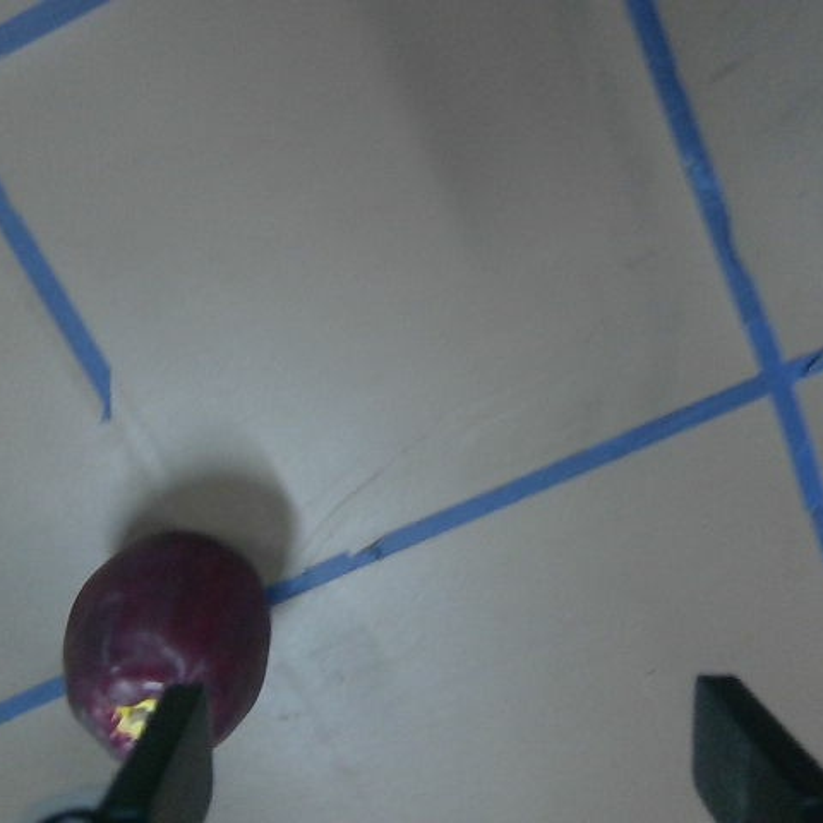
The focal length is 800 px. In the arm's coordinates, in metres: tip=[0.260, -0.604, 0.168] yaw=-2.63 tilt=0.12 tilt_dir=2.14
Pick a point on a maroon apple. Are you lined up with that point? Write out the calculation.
Maroon apple: pixel (172, 612)
Going straight down, the gripper lands at: (414, 459)
Offset right in the image ~ -0.086 m
Offset up in the image ~ -0.035 m
Image right, in the arm's axes = (cos(yaw), sin(yaw)) = (cos(-2.63), sin(-2.63)) = (-0.872, -0.490)
Image up, in the arm's axes = (-sin(yaw), cos(yaw)) = (0.490, -0.872)
Move = offset right * image right + offset up * image up = -0.086 * (-0.872, -0.490) + (-0.035) * (0.490, -0.872) = (0.058, 0.073) m
New position = tip + move = (0.260, -0.604) + (0.058, 0.073) = (0.318, -0.531) m
Length of the move = sqrt(0.058**2 + 0.073**2) = 0.093 m
Lined up (within 0.02 m)? 0.093 >= 0.02, so no
